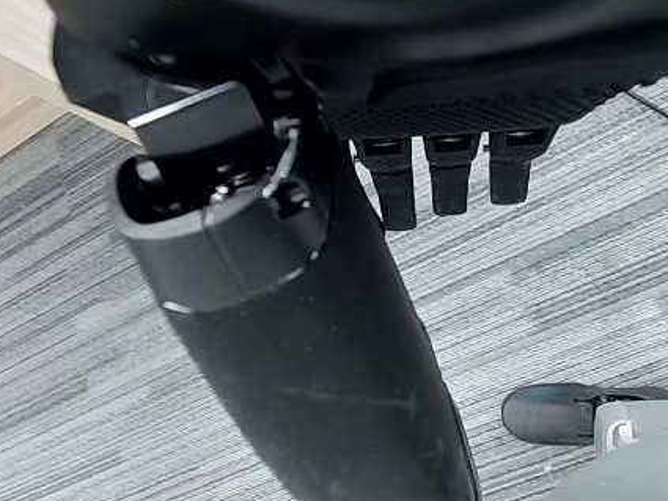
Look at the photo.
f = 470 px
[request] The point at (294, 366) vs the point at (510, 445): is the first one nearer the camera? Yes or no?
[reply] yes
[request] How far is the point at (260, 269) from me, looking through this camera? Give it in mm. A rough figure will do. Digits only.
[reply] 66
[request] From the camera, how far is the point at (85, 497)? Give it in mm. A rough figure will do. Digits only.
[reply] 832
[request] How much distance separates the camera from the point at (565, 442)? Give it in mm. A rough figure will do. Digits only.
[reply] 531
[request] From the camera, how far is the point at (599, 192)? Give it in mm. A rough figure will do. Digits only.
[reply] 563
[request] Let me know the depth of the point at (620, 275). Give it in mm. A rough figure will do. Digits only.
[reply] 540
